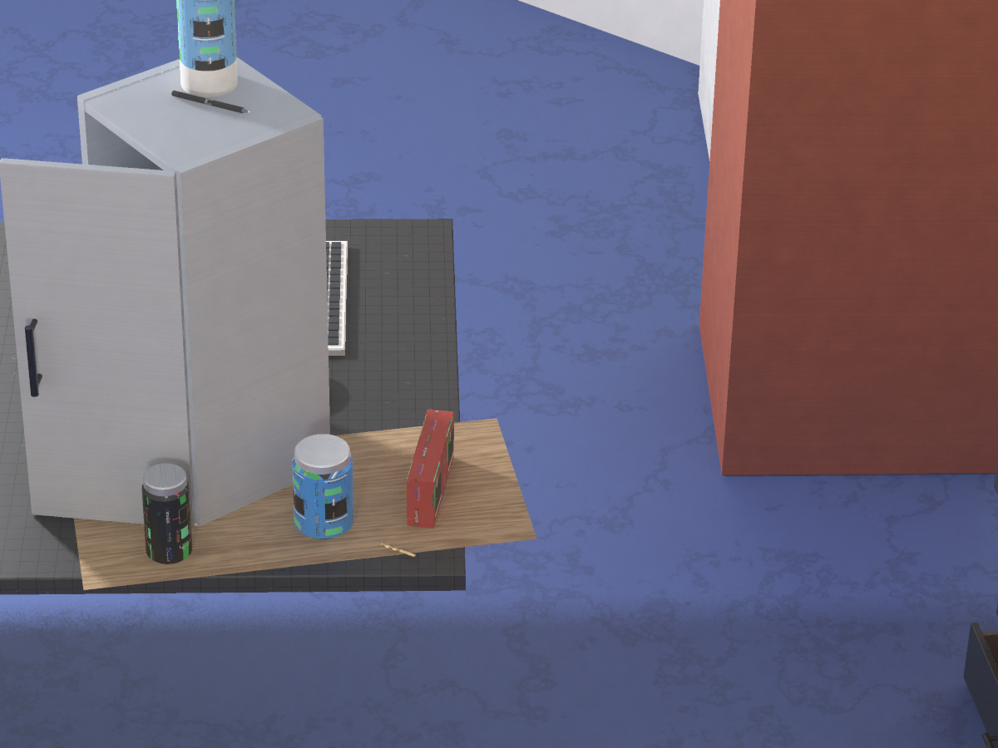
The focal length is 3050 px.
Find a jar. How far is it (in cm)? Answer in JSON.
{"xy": [323, 486], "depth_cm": 417.1}
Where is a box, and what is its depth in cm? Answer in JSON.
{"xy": [430, 469], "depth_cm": 423.0}
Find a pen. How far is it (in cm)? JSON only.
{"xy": [209, 101], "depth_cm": 405.2}
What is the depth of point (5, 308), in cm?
468.3
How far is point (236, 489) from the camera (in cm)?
426.4
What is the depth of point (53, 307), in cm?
405.2
